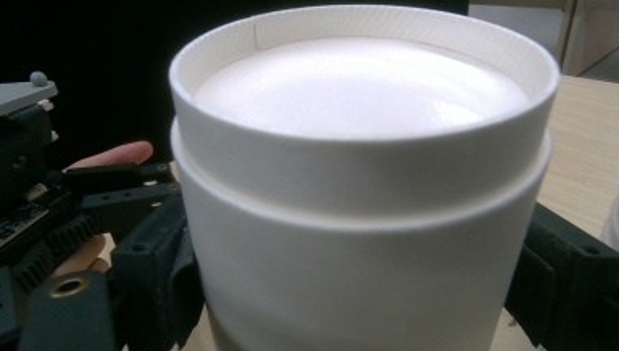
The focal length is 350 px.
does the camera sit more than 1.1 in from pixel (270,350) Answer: yep
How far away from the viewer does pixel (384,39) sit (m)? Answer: 0.083
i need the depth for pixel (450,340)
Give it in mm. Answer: 60
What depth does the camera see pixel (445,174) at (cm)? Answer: 4.3
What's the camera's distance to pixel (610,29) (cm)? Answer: 159.5
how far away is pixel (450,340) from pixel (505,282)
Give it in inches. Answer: 0.6
